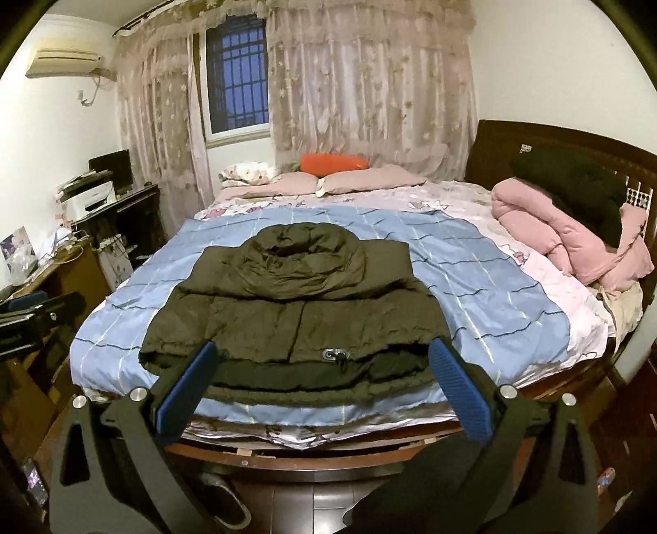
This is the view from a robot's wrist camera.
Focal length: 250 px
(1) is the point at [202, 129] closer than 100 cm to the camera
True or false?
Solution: False
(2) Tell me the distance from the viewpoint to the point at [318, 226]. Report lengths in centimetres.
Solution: I'd say 65.4 cm.
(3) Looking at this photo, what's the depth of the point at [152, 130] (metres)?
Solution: I'd estimate 1.511 m.
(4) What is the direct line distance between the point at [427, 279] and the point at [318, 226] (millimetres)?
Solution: Looks like 316 mm.
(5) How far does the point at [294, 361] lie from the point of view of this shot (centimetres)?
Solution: The depth is 38.4 cm.
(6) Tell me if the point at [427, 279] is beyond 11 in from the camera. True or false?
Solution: True
